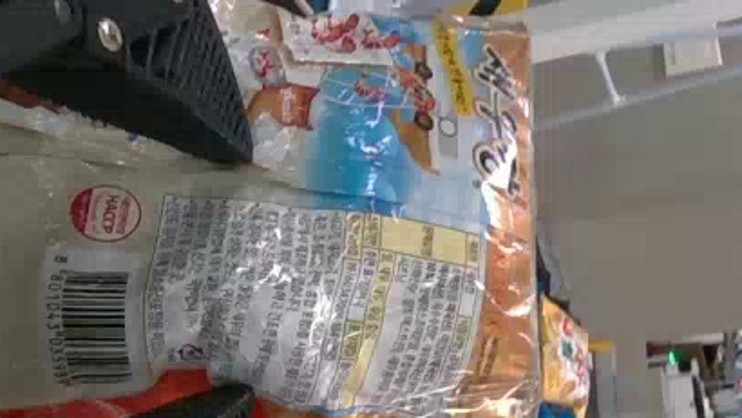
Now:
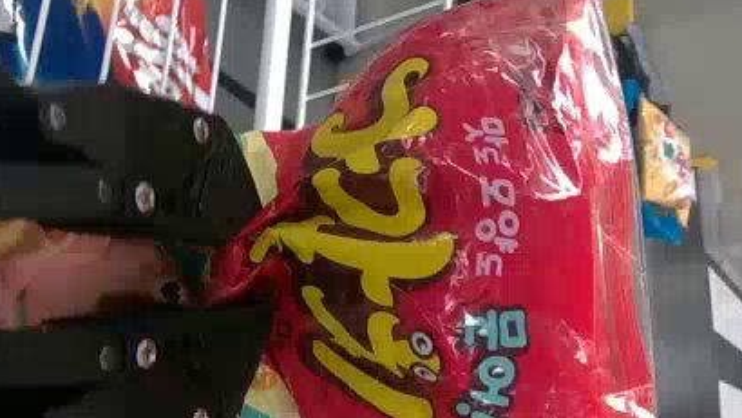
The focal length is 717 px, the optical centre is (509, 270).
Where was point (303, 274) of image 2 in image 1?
moved
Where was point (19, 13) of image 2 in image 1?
out of view
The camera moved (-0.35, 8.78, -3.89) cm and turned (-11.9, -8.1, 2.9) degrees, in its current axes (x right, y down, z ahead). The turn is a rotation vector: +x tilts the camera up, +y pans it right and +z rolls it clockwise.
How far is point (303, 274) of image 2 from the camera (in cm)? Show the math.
Match in image 1: it moved, so can't triangulate
Depth: about 15.7 cm
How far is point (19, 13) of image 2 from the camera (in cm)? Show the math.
Match in image 1: out of view, so can't triangulate
Depth: about 26.3 cm
